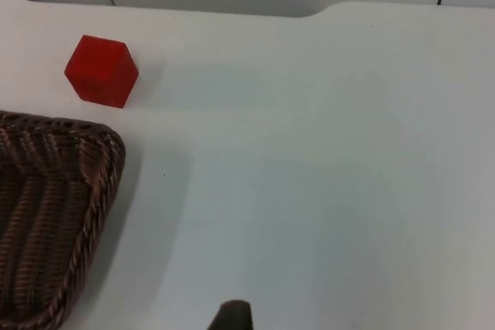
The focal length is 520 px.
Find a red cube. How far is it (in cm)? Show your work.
Pixel: (101, 73)
Endpoints: (68, 63), (136, 78)
Size in pixels = √((136 − 68)² + (78 − 63)²) = 70 px
Actual size ≈ 6.9 cm
Distance = focal length × actual size / size in pixels = 520 × 6.9 / 70 = 51.3 cm
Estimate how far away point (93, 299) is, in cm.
47.0
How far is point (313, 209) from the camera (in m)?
0.497
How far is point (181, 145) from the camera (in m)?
0.537
